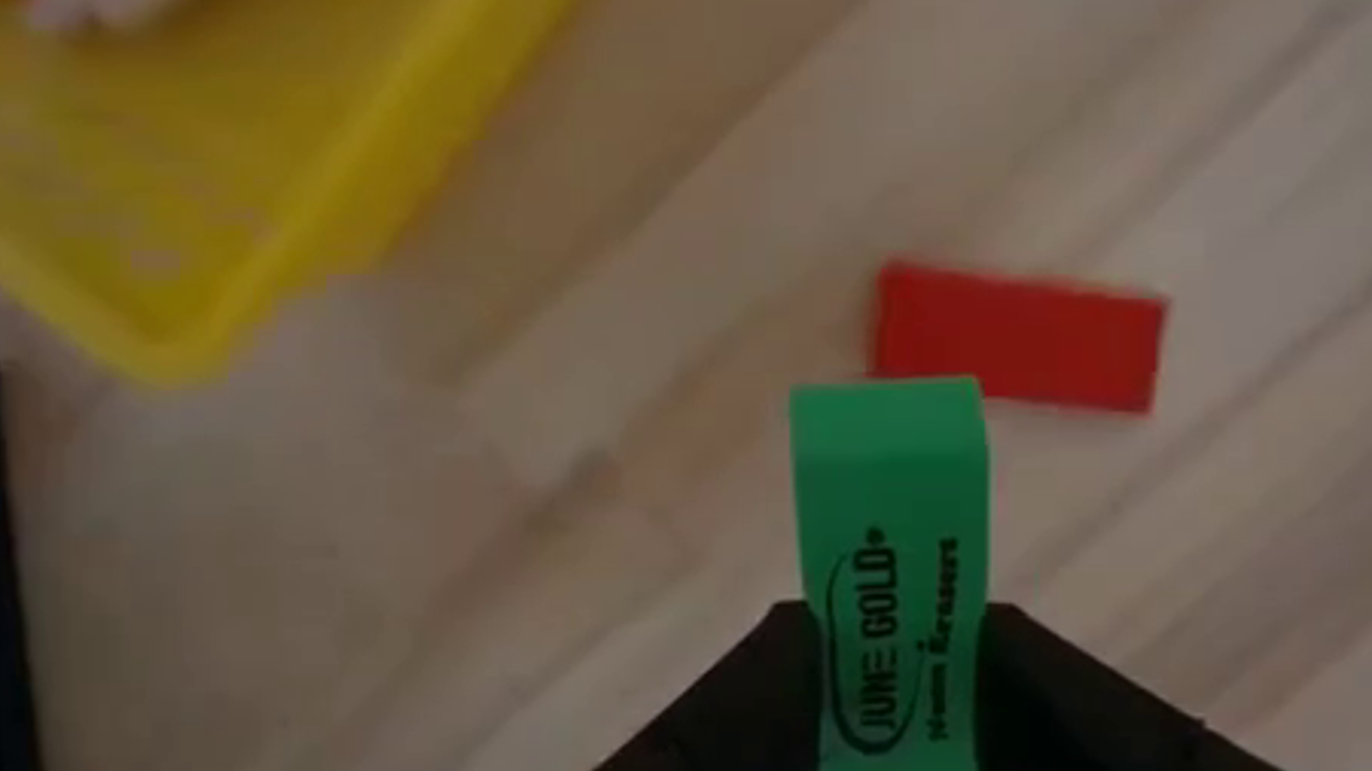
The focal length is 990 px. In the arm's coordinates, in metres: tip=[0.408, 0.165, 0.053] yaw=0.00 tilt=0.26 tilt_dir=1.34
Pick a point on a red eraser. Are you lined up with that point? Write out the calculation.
Red eraser: at (1016, 336)
Spot straight below the gripper: (911, 662)
Gap right in the image ≈ 0.025 m
Gap up in the image ≈ 0.040 m
Image right, in the arm's axes = (cos(yaw), sin(yaw)) = (cos(0.00), sin(0.00)) = (1.000, 0.000)
Image up, in the arm's axes = (-sin(yaw), cos(yaw)) = (0.000, 1.000)
Move = gap right × image right + gap up × image up = 0.025 × (1.000, 0.000) + 0.040 × (0.000, 1.000) = (0.025, 0.040) m
Goal = tip + move = (0.408, 0.165) + (0.025, 0.040) = (0.433, 0.205) m
Length of the move = √(0.025² + 0.040²) = 0.047 m
Lined up (within 0.02 m)? 0.047 ≥ 0.02, so no
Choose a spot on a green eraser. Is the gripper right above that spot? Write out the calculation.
Green eraser: at (888, 620)
Spot straight below the gripper: (911, 662)
Gap right in the image ≈ -0.004 m
Gap up in the image ≈ 0.008 m
Image right, in the arm's axes = (cos(yaw), sin(yaw)) = (cos(0.00), sin(0.00)) = (1.000, 0.000)
Image up, in the arm's axes = (-sin(yaw), cos(yaw)) = (0.000, 1.000)
Move = gap right × image right + gap up × image up = -0.004 × (1.000, 0.000) + 0.008 × (0.000, 1.000) = (-0.004, 0.008) m
Goal = tip + move = (0.408, 0.165) + (-0.004, 0.008) = (0.404, 0.173) m
Length of the move = √((-0.004)² + 0.008²) = 0.009 m
Lined up (within 0.02 m)? 0.009 < 0.02, so yes
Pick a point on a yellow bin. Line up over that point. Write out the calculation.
Yellow bin: at (236, 144)
Spot straight below the gripper: (911, 662)
Gap right in the image ≈ -0.096 m
Gap up in the image ≈ 0.068 m
Image right, in the arm's axes = (cos(yaw), sin(yaw)) = (cos(0.00), sin(0.00)) = (1.000, 0.000)
Image up, in the arm's axes = (-sin(yaw), cos(yaw)) = (0.000, 1.000)
Move = gap right × image right + gap up × image up = -0.096 × (1.000, 0.000) + 0.068 × (0.000, 1.000) = (-0.096, 0.068) m
Goal = tip + move = (0.408, 0.165) + (-0.096, 0.068) = (0.312, 0.233) m
Length of the move = √((-0.096)² + 0.068²) = 0.118 m
Lined up to begin with (within 0.02 m)? 0.118 ≥ 0.02, so no
